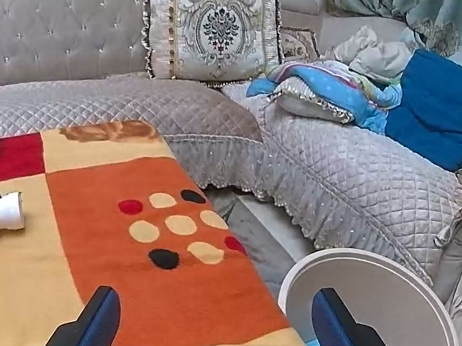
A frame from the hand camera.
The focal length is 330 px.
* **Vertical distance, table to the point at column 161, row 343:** 0.000 meters
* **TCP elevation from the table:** 0.111 meters
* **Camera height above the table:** 0.213 meters
